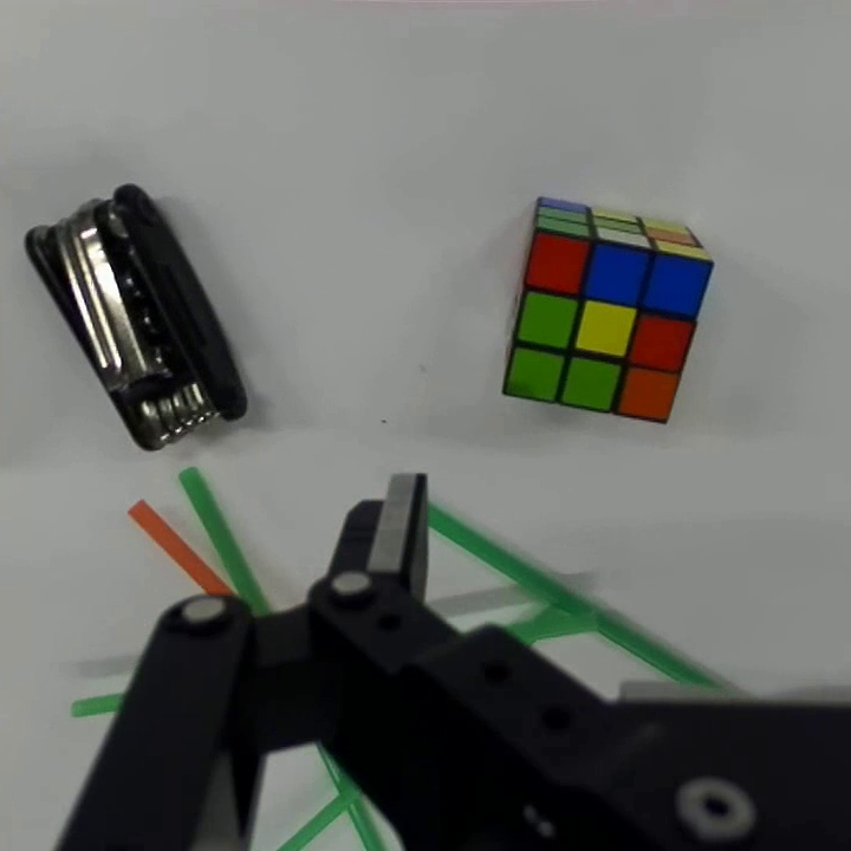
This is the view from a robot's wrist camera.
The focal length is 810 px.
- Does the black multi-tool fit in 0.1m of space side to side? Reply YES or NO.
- YES
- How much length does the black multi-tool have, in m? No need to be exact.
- 0.08m
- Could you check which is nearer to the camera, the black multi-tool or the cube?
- the cube
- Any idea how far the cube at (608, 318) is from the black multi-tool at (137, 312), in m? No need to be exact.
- 0.16m
